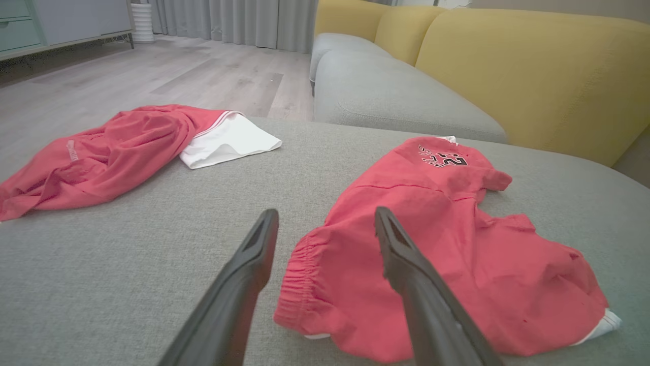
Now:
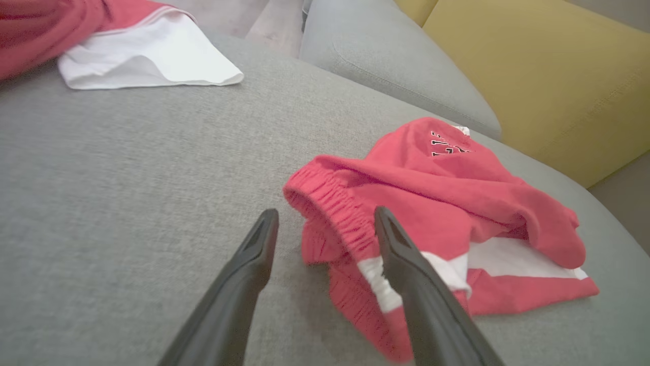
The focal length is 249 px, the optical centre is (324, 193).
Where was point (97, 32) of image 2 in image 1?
[194, 136]
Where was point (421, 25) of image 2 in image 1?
[413, 65]
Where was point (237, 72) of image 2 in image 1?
[278, 140]
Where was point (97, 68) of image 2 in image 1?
[202, 156]
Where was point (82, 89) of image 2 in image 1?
[196, 168]
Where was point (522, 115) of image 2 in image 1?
[521, 115]
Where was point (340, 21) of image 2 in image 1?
[341, 83]
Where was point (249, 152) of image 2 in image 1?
[294, 184]
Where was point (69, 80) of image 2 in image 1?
[189, 165]
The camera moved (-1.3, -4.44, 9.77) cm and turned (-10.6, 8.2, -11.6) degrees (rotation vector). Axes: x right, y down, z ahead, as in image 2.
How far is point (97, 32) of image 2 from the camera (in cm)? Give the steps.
Match in image 1: (194, 136)
Lens distortion: too large to triangulate
Depth by eye ≈ 19.1 cm
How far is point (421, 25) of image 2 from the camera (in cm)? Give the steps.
Match in image 1: (413, 65)
Lens distortion: small
Without the rotation = (413, 65) rotated by (10.6, -8.2, 11.6) degrees = (412, 28)
Disparity in x = 412 − 421 = -9 px, too small to triangulate
Depth by eye ≈ 140.5 cm
